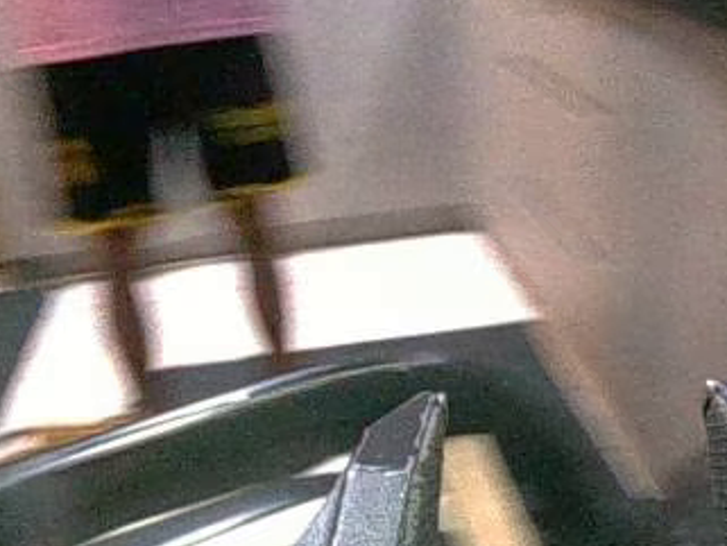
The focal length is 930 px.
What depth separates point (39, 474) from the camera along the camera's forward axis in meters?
0.384

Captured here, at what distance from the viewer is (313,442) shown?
16.35 inches

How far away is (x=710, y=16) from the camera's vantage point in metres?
0.920

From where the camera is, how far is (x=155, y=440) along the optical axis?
1.308 ft

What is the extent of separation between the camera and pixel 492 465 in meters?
0.418

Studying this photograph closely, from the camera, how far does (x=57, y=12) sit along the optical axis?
1.117m

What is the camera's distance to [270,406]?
0.415 meters

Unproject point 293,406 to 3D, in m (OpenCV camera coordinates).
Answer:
(-0.030, 0.060, 0.416)

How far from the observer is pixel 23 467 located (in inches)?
15.21

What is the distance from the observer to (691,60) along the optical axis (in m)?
0.976

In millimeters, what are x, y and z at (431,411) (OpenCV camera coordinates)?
(8, 16, 103)
